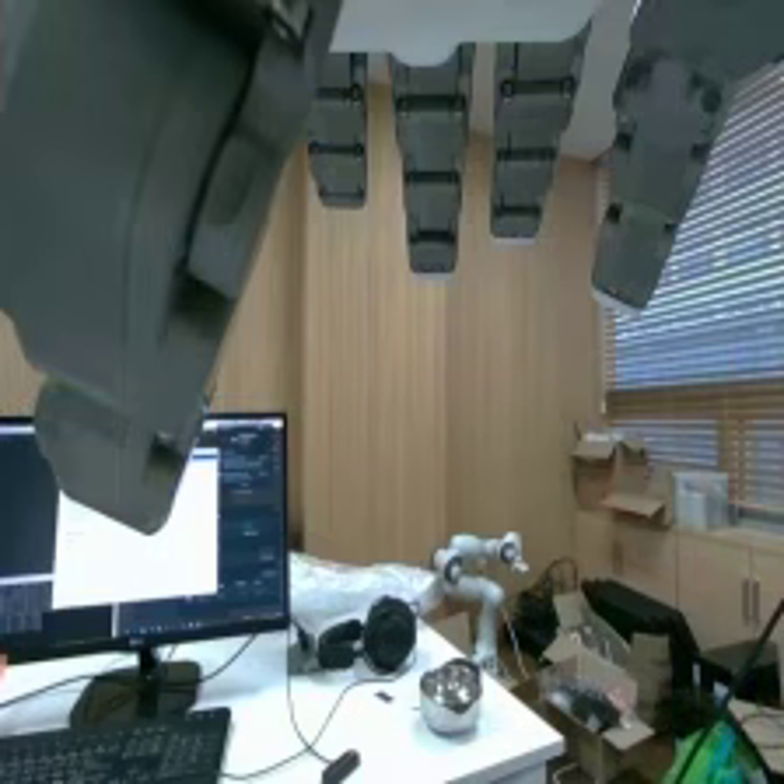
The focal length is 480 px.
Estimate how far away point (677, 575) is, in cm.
261.4
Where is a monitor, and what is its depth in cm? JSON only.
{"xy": [75, 582], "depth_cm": 85.4}
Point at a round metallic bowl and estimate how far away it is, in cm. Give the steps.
Pixel: (449, 694)
Endpoints: (421, 696), (481, 696)
Apparent size = 481 - 421 = 60 px
Actual size: about 10.1 cm
Depth = focal length * actual size / apparent size = 480 * 10.1 / 60 = 80.8 cm
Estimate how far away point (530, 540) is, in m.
3.21
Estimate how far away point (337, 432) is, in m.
2.56
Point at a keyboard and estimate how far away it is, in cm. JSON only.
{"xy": [183, 750], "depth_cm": 72.1}
